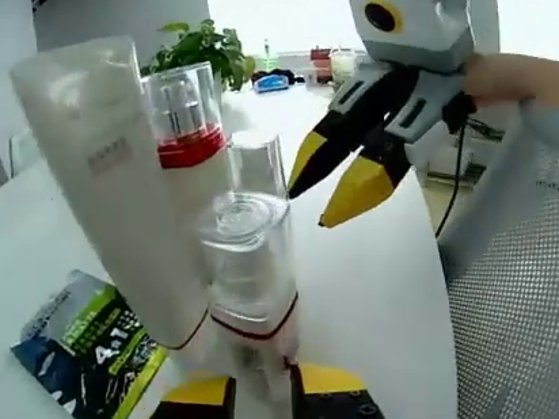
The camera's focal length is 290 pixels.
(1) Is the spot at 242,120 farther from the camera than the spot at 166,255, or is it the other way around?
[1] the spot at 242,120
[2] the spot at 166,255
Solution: 1
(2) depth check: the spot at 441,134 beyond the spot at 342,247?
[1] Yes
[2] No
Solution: 2
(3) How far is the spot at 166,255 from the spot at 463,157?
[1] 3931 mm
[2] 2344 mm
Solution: 2
